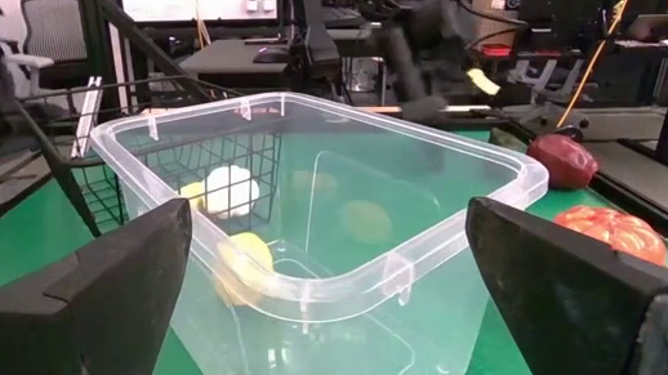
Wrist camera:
Q1. If the image were wrongly displayed as its mirror image, which way would one look from the ribbed red tomato located at (x=605, y=224) to find the yellow lemon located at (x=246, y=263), left or right?
A1. Right.

Q2. Setting something down next to the yellow lemon but not between the ribbed red tomato located at (x=605, y=224) and the yellow lemon, which side of the yellow lemon should it go, right or left?
A2. Left.

